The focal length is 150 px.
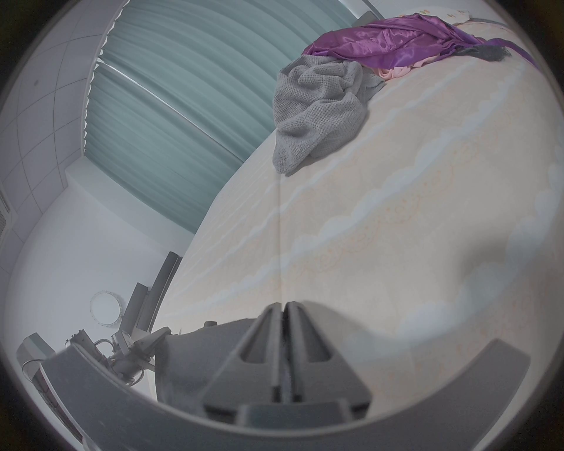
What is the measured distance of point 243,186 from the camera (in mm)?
488

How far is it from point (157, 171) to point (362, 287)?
7.572 ft

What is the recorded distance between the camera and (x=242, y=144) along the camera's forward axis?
4.470 ft

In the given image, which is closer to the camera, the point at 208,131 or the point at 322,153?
the point at 322,153

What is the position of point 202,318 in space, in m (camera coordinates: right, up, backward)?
(-0.120, -0.140, -0.193)

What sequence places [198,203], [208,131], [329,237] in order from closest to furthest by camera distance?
[329,237] → [208,131] → [198,203]

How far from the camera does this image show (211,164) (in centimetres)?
151.1

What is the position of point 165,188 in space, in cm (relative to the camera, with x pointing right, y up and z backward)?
(-158.4, 50.1, -172.7)

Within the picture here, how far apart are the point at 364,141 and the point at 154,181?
240.3 cm

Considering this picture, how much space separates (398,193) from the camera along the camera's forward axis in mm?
79

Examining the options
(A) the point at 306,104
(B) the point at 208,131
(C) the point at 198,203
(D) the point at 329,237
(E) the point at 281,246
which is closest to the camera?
(D) the point at 329,237

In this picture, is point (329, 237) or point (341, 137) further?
point (341, 137)

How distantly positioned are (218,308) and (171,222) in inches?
102.62

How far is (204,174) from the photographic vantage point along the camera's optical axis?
1.599m

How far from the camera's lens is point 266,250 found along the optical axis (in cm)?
16.0

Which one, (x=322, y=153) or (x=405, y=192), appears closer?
(x=405, y=192)

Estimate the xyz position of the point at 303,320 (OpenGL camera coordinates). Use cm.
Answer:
(1.1, -4.8, -6.9)

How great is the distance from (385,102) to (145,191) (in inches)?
106.03

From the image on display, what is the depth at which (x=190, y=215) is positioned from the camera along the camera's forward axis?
2061 millimetres

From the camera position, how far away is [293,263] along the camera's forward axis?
12.0cm

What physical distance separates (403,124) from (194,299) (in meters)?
0.411

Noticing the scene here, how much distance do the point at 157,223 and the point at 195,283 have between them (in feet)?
7.848

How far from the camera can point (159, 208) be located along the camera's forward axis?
196.7cm
